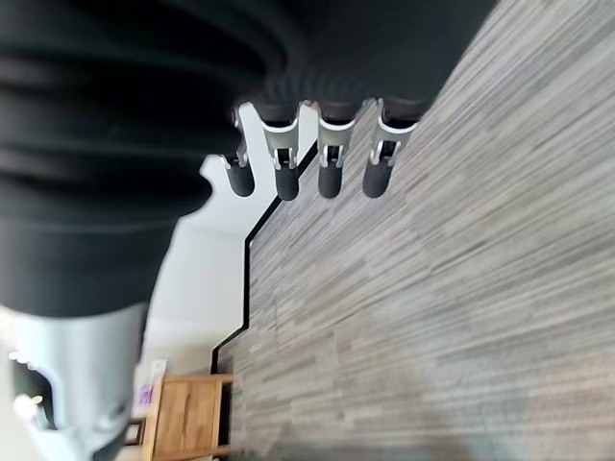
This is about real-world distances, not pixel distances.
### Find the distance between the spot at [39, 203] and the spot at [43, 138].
1.3 cm

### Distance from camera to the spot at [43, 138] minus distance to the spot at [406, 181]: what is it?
-83.1 cm

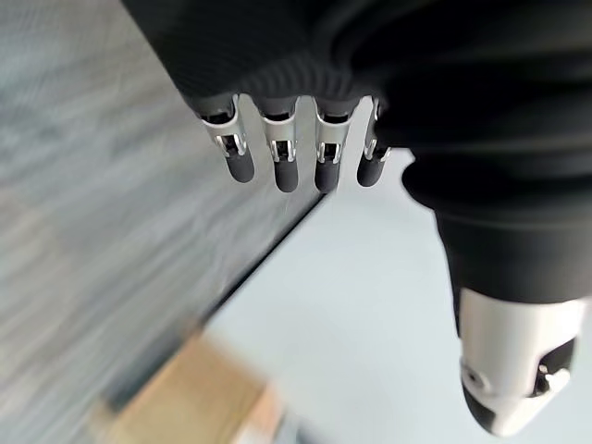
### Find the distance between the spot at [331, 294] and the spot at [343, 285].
6.7 cm

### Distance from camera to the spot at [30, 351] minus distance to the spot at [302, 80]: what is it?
53.9 cm

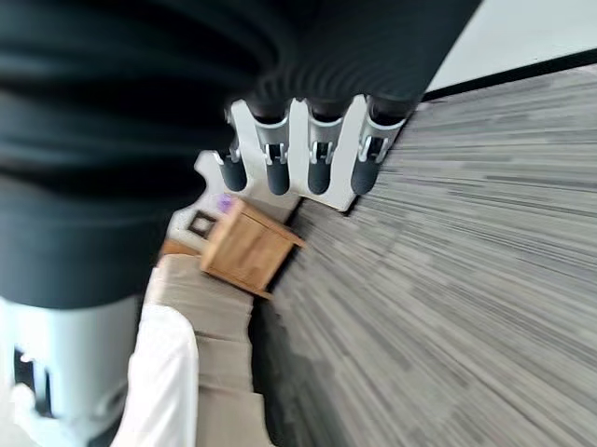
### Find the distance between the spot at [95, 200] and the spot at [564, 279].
78.9 cm

